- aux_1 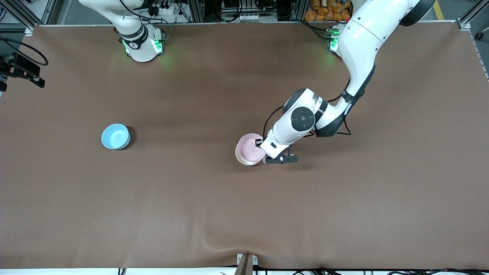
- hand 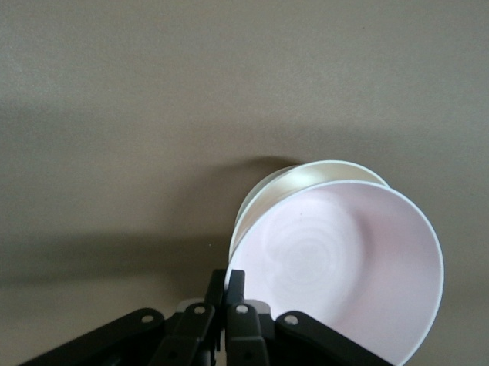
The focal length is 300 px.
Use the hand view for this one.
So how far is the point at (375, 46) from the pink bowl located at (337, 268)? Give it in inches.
6.3

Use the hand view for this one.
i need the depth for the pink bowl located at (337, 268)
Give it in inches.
8.2

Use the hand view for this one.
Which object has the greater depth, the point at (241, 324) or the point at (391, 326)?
point at (391, 326)

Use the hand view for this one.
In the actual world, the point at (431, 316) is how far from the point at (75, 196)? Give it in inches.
8.9

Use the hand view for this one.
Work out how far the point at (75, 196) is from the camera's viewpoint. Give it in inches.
7.6

